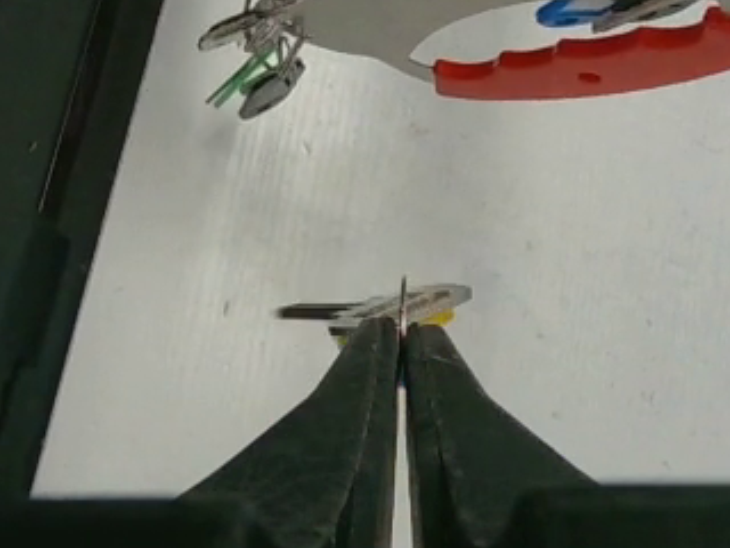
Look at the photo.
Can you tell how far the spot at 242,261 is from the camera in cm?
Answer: Looking through the camera, the spot at 242,261 is about 38.8 centimeters away.
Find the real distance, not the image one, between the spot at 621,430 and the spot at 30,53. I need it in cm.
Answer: The spot at 30,53 lies at a distance from the spot at 621,430 of about 32.0 centimeters.
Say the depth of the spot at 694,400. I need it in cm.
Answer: Seen from the camera, the spot at 694,400 lies at a depth of 45.8 centimeters.
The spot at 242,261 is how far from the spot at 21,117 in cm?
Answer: The direct distance between the spot at 21,117 and the spot at 242,261 works out to 10.6 centimeters.
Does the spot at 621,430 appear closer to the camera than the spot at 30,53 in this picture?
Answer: no
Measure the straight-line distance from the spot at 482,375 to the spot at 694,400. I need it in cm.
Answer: From the spot at 482,375 to the spot at 694,400 it is 12.3 centimeters.
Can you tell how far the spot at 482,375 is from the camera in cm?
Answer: Along the camera's viewing axis, the spot at 482,375 is 42.0 centimeters out.
